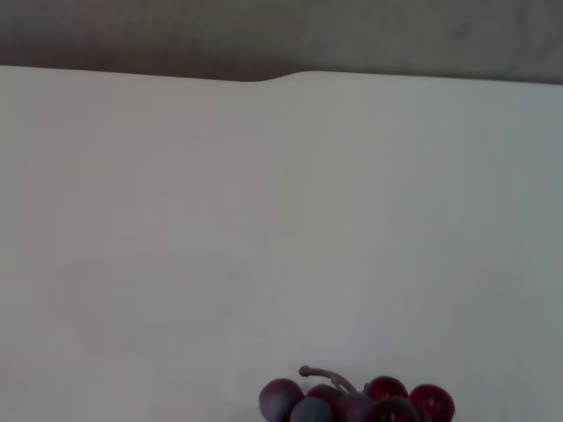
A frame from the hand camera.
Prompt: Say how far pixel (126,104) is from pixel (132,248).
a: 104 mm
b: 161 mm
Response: b

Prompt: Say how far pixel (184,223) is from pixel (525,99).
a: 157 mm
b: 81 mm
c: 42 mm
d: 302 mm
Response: d

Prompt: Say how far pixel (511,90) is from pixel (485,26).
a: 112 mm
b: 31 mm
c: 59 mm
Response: c

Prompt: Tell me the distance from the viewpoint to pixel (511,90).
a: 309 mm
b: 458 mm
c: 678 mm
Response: b

